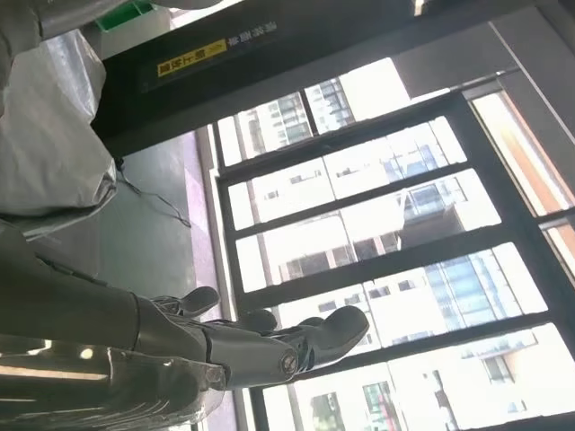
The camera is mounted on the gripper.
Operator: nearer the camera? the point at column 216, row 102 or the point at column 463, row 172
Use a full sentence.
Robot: Between the point at column 216, row 102 and the point at column 463, row 172, the one that comes first in depth is the point at column 216, row 102.
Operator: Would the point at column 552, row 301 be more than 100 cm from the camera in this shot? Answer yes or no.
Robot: Yes
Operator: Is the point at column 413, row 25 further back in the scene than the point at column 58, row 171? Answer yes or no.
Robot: Yes
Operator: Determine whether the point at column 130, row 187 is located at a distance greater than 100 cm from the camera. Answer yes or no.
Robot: No
